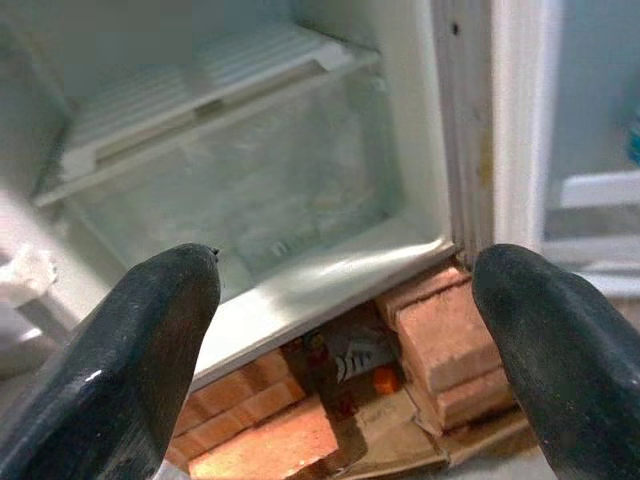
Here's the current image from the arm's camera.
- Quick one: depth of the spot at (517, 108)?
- About 30.1 cm.
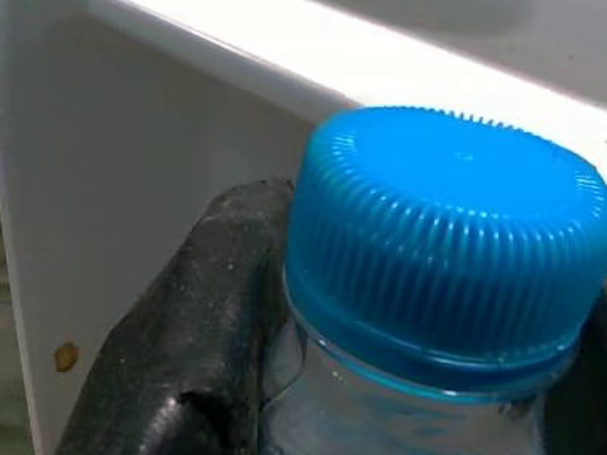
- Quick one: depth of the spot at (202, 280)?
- About 6.6 cm.
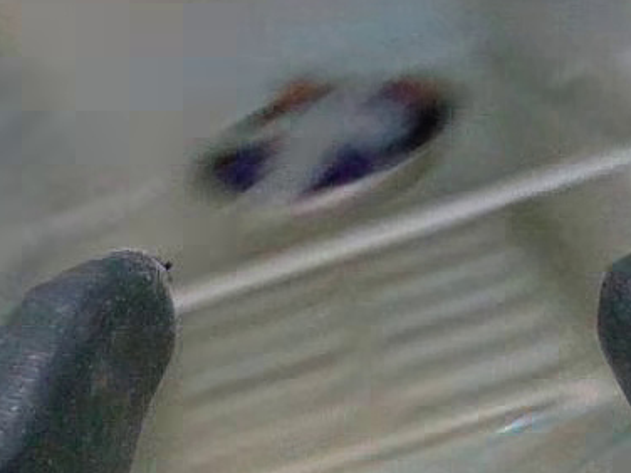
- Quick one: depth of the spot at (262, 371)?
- About 55.0 cm.
